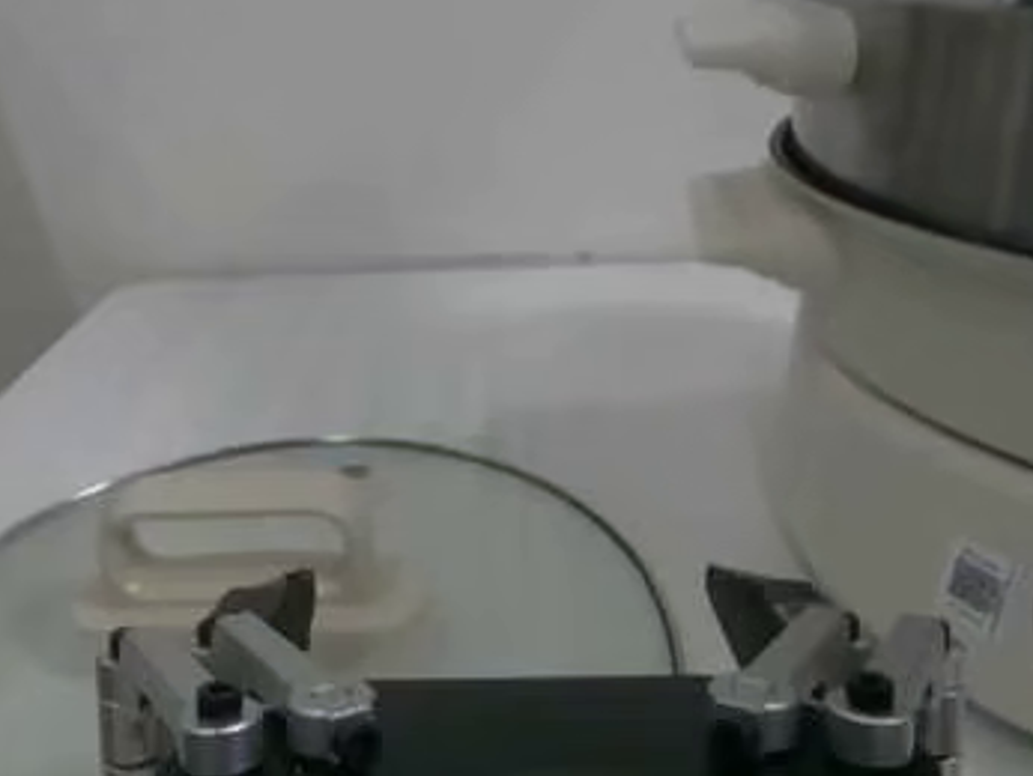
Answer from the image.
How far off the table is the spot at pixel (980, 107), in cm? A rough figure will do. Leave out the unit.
18
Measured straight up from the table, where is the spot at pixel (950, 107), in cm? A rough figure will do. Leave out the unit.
18
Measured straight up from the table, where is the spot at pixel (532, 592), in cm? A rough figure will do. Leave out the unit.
0
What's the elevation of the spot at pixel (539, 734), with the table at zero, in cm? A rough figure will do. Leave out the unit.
13
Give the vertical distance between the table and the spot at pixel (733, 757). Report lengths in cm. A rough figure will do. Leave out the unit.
13
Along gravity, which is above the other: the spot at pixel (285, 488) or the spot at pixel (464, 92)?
spot at pixel (464, 92)
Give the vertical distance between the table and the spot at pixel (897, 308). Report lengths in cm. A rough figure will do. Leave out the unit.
12
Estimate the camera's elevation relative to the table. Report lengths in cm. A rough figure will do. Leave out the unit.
23
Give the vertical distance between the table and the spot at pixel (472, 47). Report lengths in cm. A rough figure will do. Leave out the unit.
15
